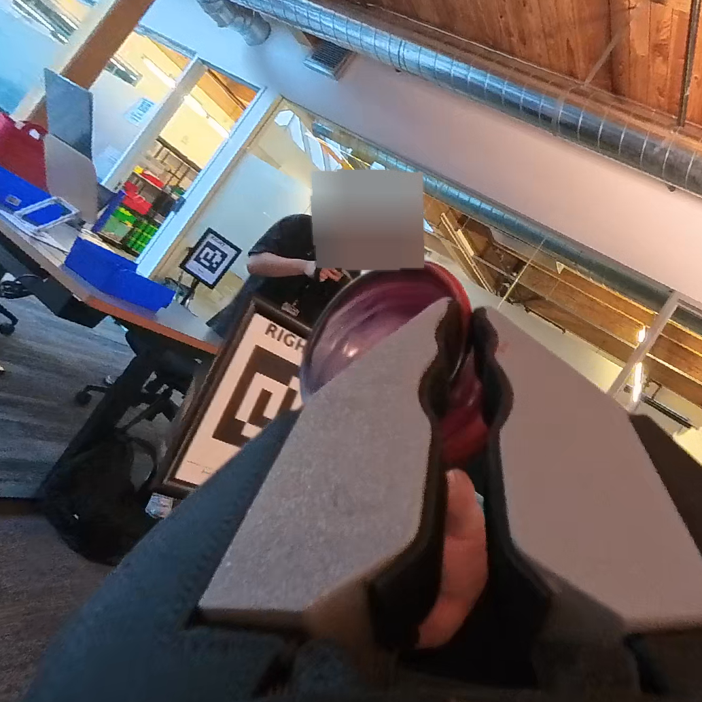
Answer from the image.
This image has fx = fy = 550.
Operator: need distance the surface at (519, 164) to the surface at (266, 609)
Robot: 410 centimetres
Operator: Which one is more in the foreground, the surface at (519, 164) or the surface at (266, 609)?
Robot: the surface at (266, 609)
Operator: Estimate the camera's range to the surface at (273, 237).
Robot: 160 centimetres
Operator: Estimate how far from the lens the surface at (667, 141) is.
Robot: 236 centimetres
Operator: Camera distance of the surface at (10, 459)?
Robot: 239 centimetres
Operator: Looking at this photo, what's the depth of the surface at (567, 75)?
Robot: 369 centimetres
